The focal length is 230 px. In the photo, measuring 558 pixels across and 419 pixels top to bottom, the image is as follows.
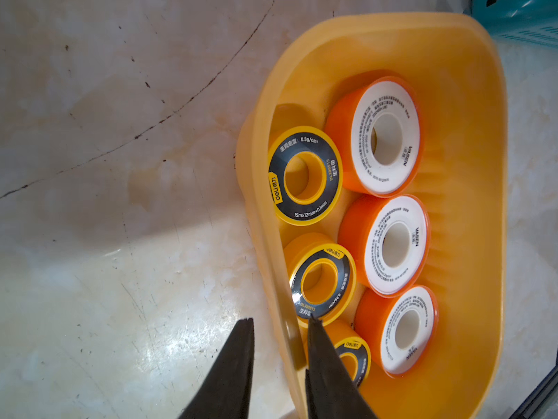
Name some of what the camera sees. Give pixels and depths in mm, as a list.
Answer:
- yellow-orange storage box (463, 182): 167 mm

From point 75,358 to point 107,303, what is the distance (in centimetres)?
2.8

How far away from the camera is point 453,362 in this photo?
0.190 m

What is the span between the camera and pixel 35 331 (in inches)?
4.14

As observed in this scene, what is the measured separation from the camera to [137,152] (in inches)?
4.42

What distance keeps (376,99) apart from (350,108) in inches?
0.75

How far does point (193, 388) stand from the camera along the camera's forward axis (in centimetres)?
14.4

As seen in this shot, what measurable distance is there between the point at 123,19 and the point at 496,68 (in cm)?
19.3

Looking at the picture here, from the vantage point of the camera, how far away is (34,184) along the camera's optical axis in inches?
3.83

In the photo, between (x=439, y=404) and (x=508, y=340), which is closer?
(x=439, y=404)

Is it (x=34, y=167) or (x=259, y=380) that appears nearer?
(x=34, y=167)

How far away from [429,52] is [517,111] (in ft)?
0.766

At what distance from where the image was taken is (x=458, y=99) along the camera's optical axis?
151 millimetres

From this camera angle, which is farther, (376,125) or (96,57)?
(376,125)

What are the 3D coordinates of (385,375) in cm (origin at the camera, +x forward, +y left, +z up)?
(19.9, -8.8, -12.9)

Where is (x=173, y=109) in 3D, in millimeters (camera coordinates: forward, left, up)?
(116, 53, 48)

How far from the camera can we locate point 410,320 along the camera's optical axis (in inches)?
7.67

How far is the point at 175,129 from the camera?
118 millimetres
